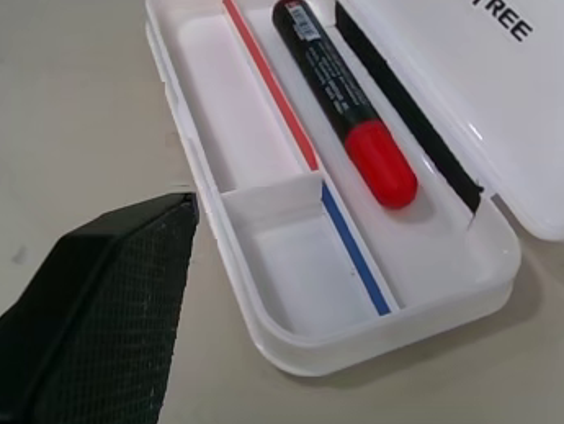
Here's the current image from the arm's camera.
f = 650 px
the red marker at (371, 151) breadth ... 1.7 cm
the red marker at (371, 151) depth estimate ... 22.7 cm
